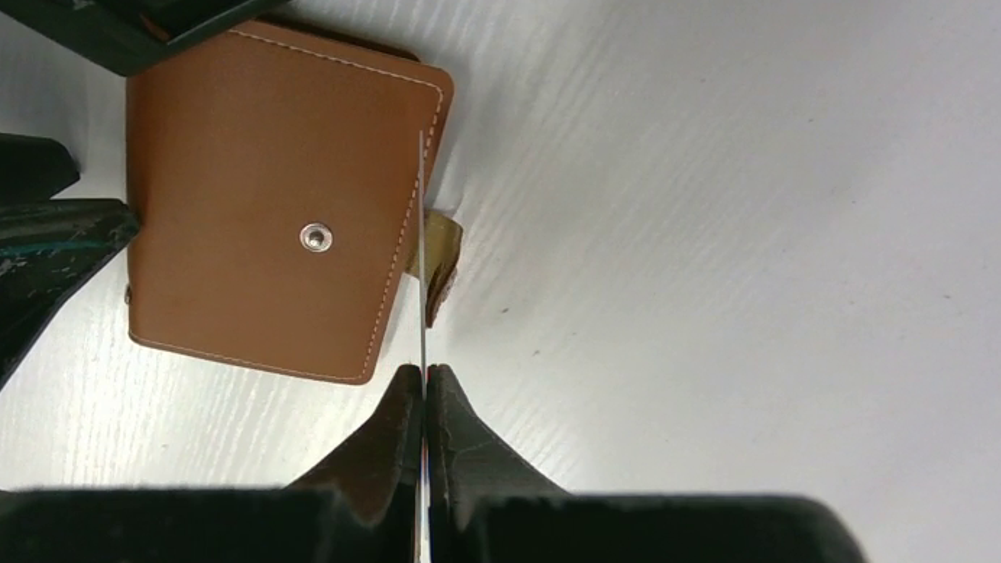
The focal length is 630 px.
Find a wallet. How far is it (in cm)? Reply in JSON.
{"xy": [287, 122], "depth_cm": 15.8}
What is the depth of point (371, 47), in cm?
15.9
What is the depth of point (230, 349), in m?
0.199
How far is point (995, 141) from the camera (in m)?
0.169
